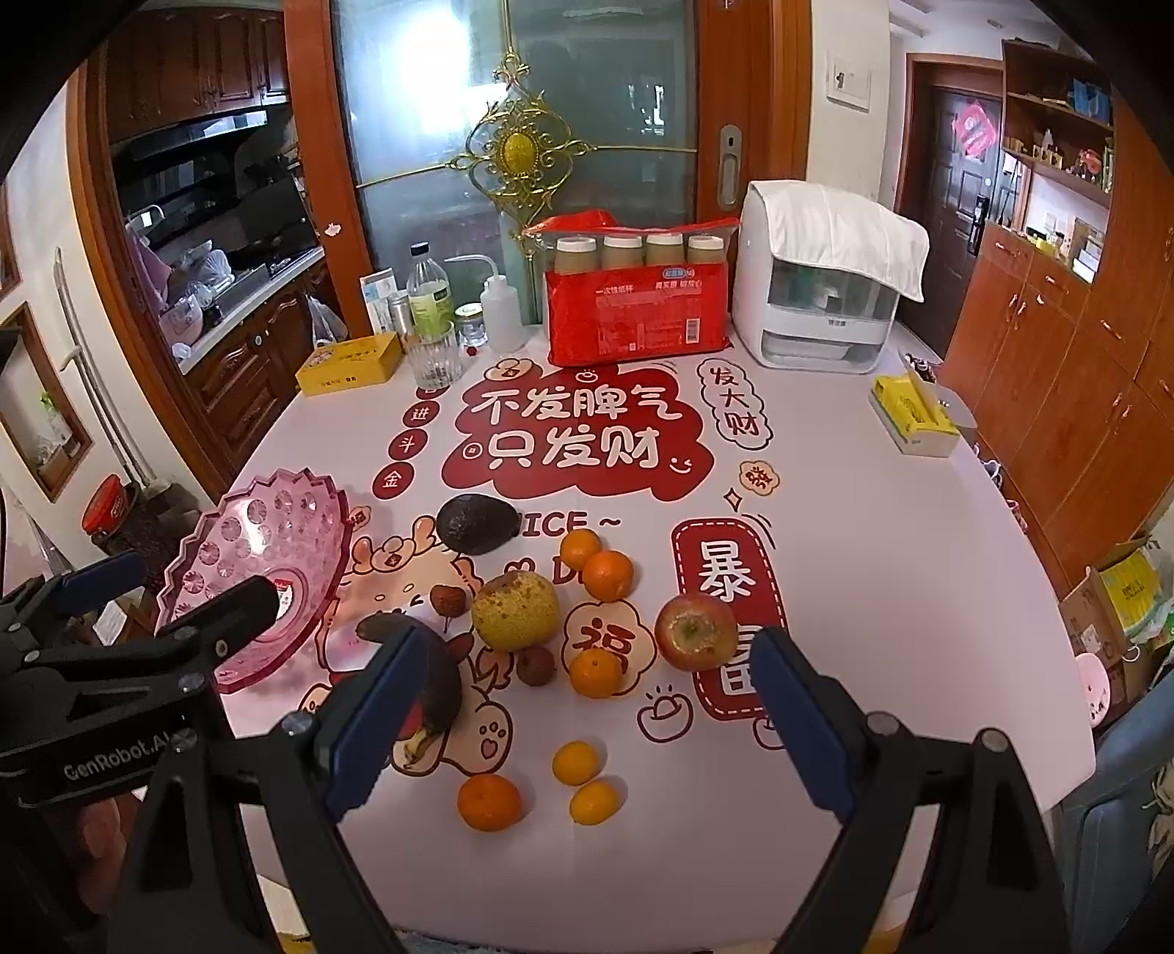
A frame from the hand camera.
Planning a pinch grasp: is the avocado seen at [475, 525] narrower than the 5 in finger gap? yes
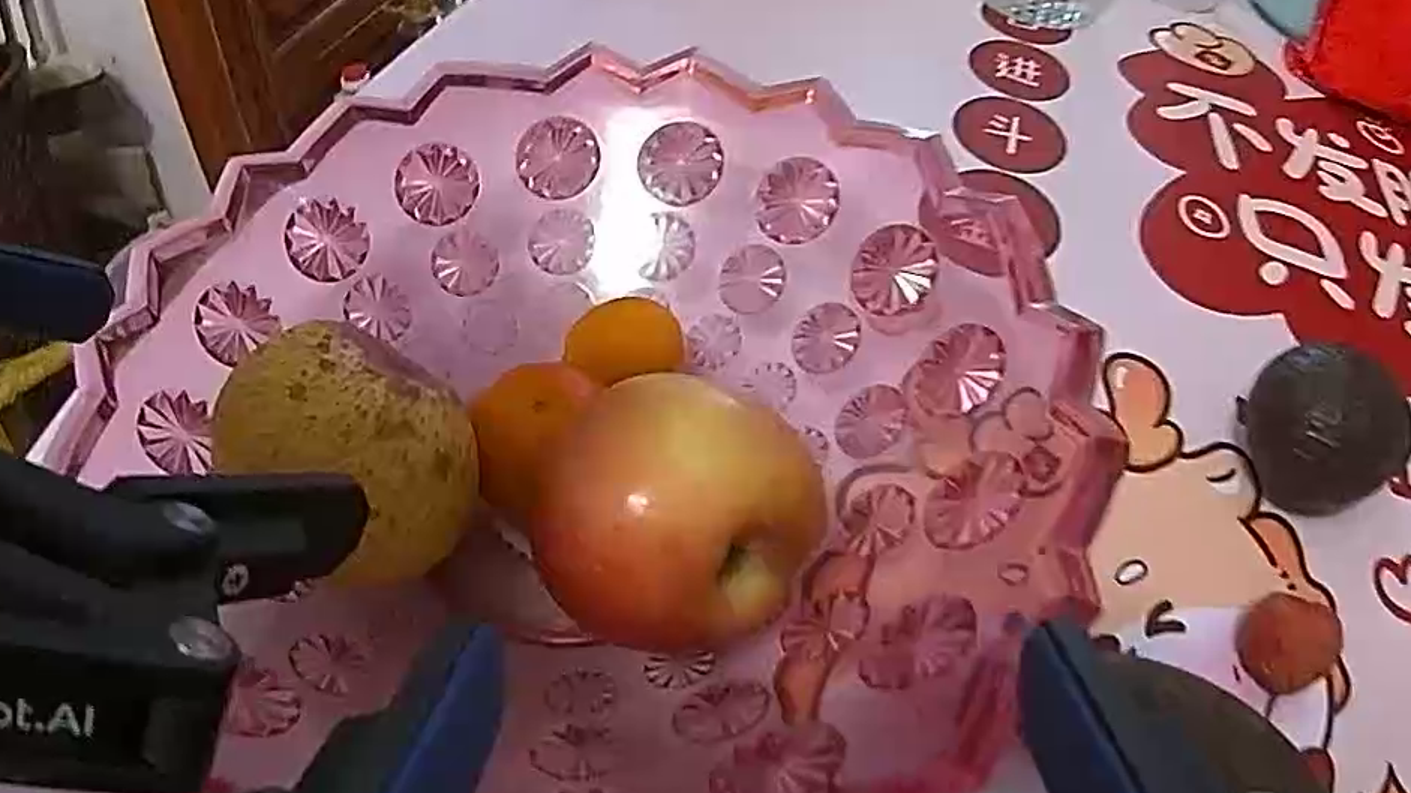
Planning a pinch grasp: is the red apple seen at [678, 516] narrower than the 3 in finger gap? yes
